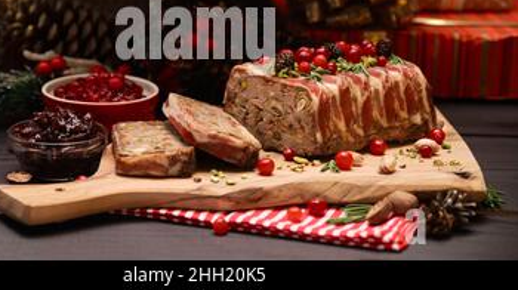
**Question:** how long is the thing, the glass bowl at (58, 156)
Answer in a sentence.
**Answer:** End to end, the glass bowl at (58, 156) spans about 0.08 m.

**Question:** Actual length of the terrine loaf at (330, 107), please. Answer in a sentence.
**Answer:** End to end, the terrine loaf at (330, 107) spans about 0.18 m.

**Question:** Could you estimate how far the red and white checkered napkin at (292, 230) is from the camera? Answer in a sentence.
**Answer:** In camera coordinates, the red and white checkered napkin at (292, 230) has a depth of 1.25 m.

